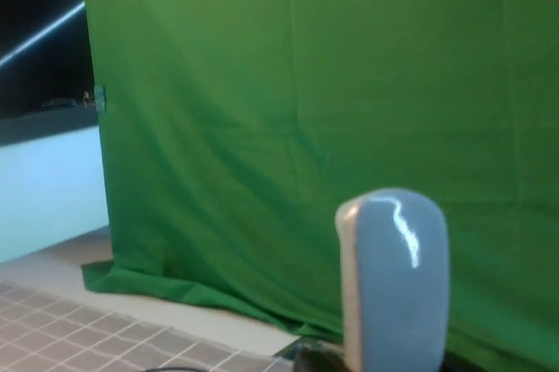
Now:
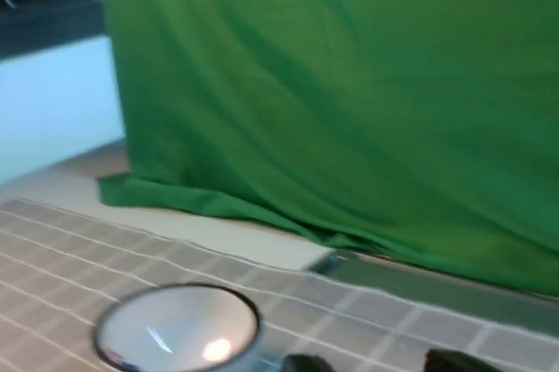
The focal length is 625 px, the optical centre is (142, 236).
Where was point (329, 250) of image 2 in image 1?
[296, 338]
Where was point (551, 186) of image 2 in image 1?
[484, 288]
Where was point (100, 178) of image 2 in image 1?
[84, 266]
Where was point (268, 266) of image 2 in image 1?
[243, 353]
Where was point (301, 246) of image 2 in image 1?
[271, 334]
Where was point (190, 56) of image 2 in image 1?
[172, 162]
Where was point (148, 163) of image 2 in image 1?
[131, 253]
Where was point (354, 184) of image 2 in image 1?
[318, 280]
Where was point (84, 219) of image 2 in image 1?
[70, 304]
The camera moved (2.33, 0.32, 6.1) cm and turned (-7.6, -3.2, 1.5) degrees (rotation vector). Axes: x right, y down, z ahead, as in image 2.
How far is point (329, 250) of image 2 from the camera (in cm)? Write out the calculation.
Match in image 1: (296, 338)
Lens distortion: small
Without the rotation = (296, 338) rotated by (7.6, 3.2, -1.5) degrees = (333, 251)
Disparity in x = 333 - 329 = 4 px, too small to triangulate
Depth by eye: about 58.3 cm
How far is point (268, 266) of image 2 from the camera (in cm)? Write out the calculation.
Match in image 1: (243, 353)
Lens distortion: small
Without the rotation = (243, 353) rotated by (7.6, 3.2, -1.5) degrees = (279, 266)
Disparity in x = 279 - 268 = 11 px
Pixels from centre = 279 - 142 = 137 px
Depth = (focal length * move right - pixels from centre * move ahead) / disparity = (625 * 2.33 - 137 * 6.1) / 11 = (1456.25 - 835.7) / 11 = 620.55 / 11 = 56.4 cm
